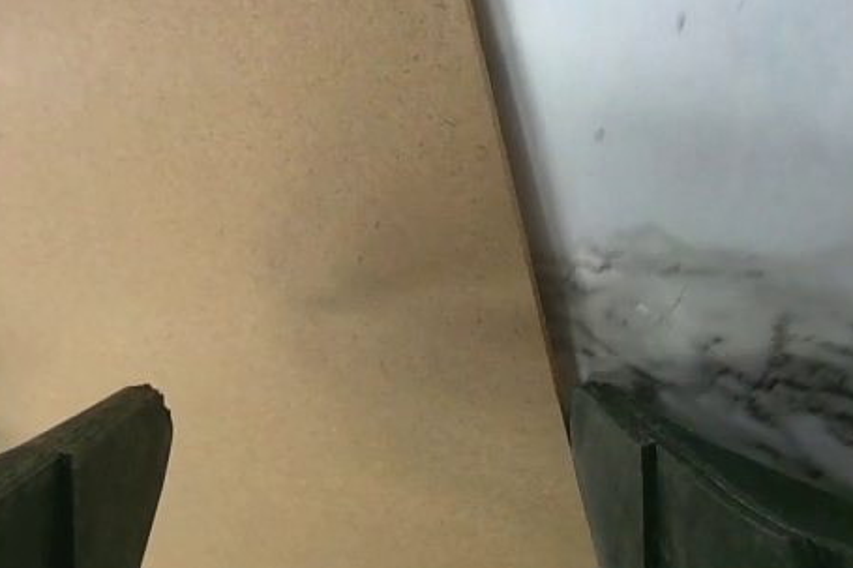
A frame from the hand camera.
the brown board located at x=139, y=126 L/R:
left
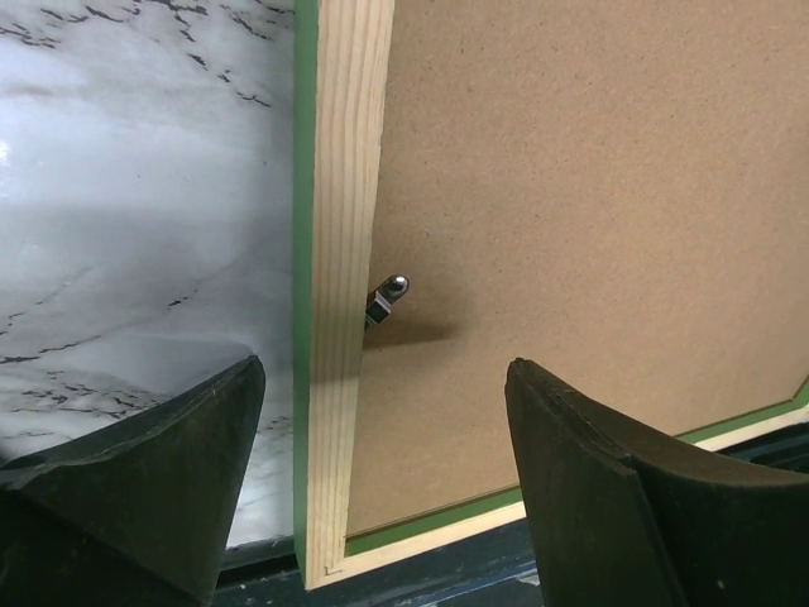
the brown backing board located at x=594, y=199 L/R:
right
